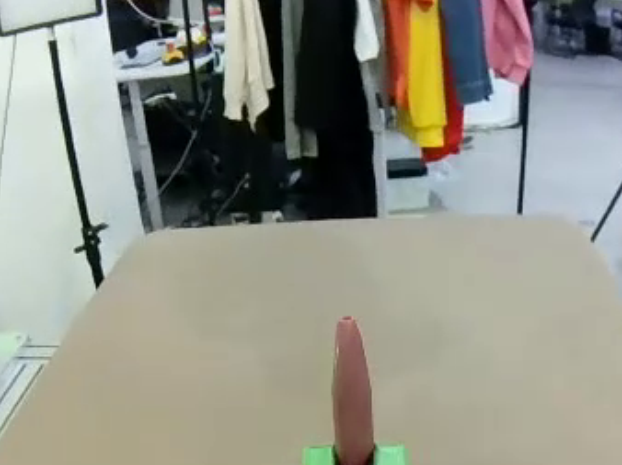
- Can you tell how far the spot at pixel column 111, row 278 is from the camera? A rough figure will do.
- That's 81 cm.
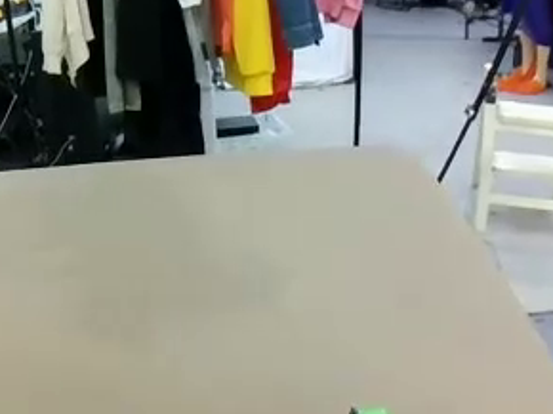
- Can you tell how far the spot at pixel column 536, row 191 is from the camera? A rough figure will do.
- That's 296 cm.
